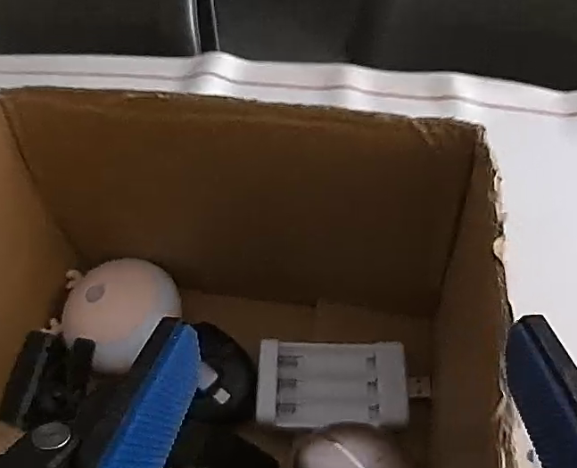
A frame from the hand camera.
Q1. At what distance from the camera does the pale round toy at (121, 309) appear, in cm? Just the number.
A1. 28.3

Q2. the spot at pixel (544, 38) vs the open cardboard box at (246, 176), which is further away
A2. spot at pixel (544, 38)

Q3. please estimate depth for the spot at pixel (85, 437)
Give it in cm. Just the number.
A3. 8.3

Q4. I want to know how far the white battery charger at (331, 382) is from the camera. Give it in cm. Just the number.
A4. 27.2

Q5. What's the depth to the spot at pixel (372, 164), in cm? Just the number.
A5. 22.5

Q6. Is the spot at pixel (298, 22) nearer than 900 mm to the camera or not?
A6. No.

